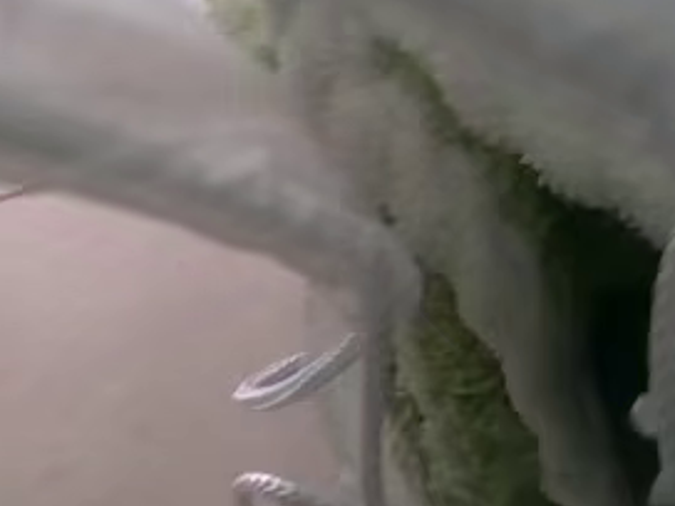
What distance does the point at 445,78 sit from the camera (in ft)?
0.25

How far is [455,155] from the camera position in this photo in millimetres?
79

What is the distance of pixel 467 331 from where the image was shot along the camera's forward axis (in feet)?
0.28

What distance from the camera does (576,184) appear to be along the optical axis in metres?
0.08

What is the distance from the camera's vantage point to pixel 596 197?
78mm

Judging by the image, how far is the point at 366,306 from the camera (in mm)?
80

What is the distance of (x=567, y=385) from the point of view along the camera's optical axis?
0.08 meters

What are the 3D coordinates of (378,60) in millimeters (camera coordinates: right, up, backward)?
(3, 15, -79)

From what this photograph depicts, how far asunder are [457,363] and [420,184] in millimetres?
17

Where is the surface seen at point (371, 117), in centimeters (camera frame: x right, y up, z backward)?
(0.2, 1.1, -7.9)

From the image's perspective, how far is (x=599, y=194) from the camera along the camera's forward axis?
0.08m

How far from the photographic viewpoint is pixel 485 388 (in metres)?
0.09

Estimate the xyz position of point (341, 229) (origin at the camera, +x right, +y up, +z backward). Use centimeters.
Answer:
(0.0, 0.2, -7.7)
